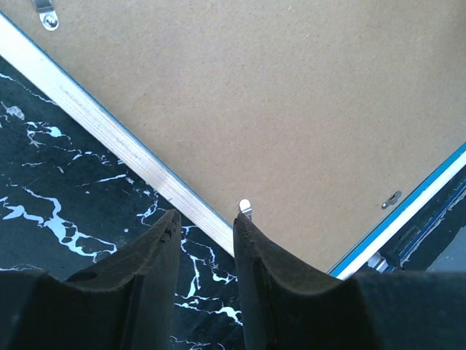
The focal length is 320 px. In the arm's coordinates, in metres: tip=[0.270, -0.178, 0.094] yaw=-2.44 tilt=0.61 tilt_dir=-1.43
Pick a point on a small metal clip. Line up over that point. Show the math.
Small metal clip: pixel (52, 25)
Spot straight below the gripper: (174, 174)
Offset right in the image ≈ -0.058 m
Offset up in the image ≈ 0.085 m
Image right, in the arm's axes = (cos(yaw), sin(yaw)) = (cos(-2.44), sin(-2.44)) = (-0.764, -0.645)
Image up, in the arm's axes = (-sin(yaw), cos(yaw)) = (0.645, -0.764)
Move = offset right * image right + offset up * image up = -0.058 * (-0.764, -0.645) + 0.085 * (0.645, -0.764) = (0.099, -0.028) m
Target = tip + move = (0.270, -0.178) + (0.099, -0.028) = (0.369, -0.206) m
Distance to move = sqrt(0.099^2 + (-0.028)^2) = 0.103 m
Already lined up (within 0.02 m)? 0.103 >= 0.02, so no
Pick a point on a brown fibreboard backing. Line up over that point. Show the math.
Brown fibreboard backing: pixel (303, 103)
Spot straight below the gripper: (174, 174)
Offset right in the image ≈ 0.095 m
Offset up in the image ≈ 0.039 m
Image right, in the arm's axes = (cos(yaw), sin(yaw)) = (cos(-2.44), sin(-2.44)) = (-0.764, -0.645)
Image up, in the arm's axes = (-sin(yaw), cos(yaw)) = (0.645, -0.764)
Move = offset right * image right + offset up * image up = 0.095 * (-0.764, -0.645) + 0.039 * (0.645, -0.764) = (-0.047, -0.091) m
Target = tip + move = (0.270, -0.178) + (-0.047, -0.091) = (0.223, -0.269) m
Distance to move = sqrt((-0.047)^2 + (-0.091)^2) = 0.102 m
Already lined up (within 0.02 m)? 0.102 >= 0.02, so no
